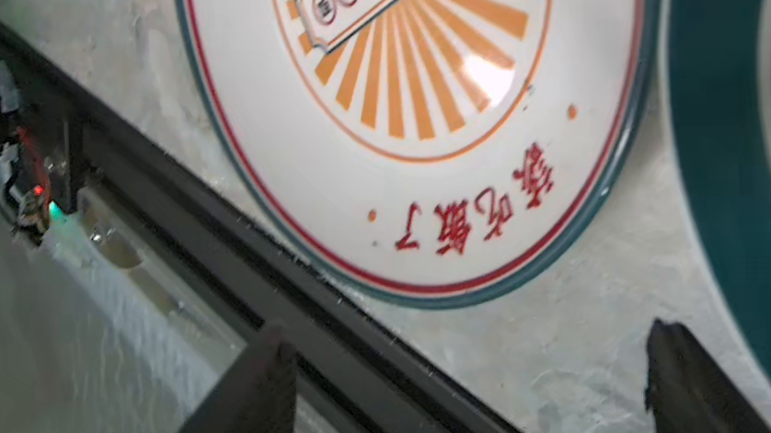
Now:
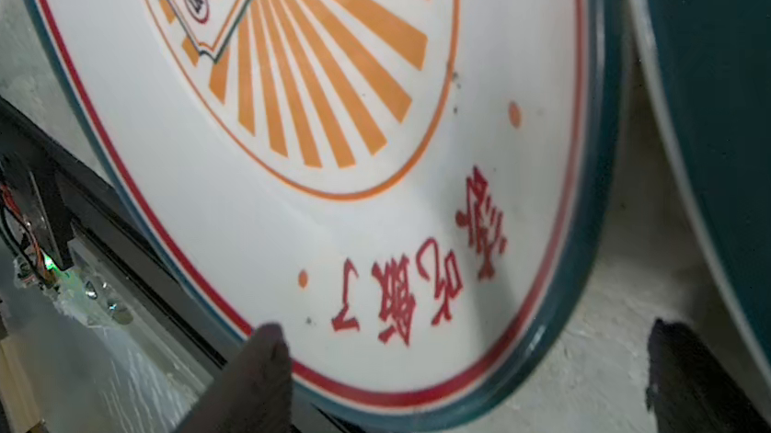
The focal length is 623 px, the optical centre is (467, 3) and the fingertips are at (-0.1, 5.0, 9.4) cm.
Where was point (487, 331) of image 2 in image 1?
[528, 238]
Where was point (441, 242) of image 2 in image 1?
[497, 190]
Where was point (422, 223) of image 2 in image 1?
[483, 179]
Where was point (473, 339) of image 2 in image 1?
[515, 246]
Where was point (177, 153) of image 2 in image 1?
[274, 114]
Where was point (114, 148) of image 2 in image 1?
[219, 101]
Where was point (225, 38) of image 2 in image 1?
[343, 38]
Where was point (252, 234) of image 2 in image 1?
[331, 182]
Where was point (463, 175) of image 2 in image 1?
[523, 148]
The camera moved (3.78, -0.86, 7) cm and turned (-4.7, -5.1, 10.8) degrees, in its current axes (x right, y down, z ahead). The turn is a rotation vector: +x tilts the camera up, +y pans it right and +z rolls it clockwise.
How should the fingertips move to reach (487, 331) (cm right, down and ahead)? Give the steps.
Same point in image 1: (528, 238)
Lens distortion: small
Without the rotation = (528, 238) rotated by (4.7, 5.1, -10.8) degrees = (620, 164)
Shift in y = 164 - 331 = -167 px
Pixels from centre = 164 - 3 = 161 px
Depth = (focal length * move down - pixels from centre * move ahead) / shift = (623 * (-0.86) - 161 * 7) / (-167) = (-535.78 - 1127) / (-167) = -1662.78 / (-167) = 10.0 cm
Right of the camera: about 0.3 cm
Down from the camera: about 5.0 cm
Offset = (right, down, depth) - fingertips = (0.3, 5.0, 10.0) - (-0.1, 5.0, 9.4) = (0.4, 0.0, 0.6) cm
Between the fingers? maybe
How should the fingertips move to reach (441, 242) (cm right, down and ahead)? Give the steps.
Same point in image 1: (497, 190)
Lens distortion: small
Without the rotation = (497, 190) rotated by (4.7, 5.1, -10.8) degrees = (581, 123)
Shift in x = 581 - 441 = 140 px
Pixels from centre = 581 - 467 = 114 px
Depth = (focal length * move right - pixels from centre * move ahead) / shift = (623 * 3.78 - 114 * 7) / 140 = (2354.94 - 798) / 140 = 1556.94 / 140 = 11.1 cm
Right of the camera: about -0.5 cm
Down from the camera: about 4.0 cm
Offset = (right, down, depth) - fingertips = (-0.5, 4.0, 11.1) - (-0.1, 5.0, 9.4) = (-0.4, -1.0, 1.7) cm
Between the fingers? no
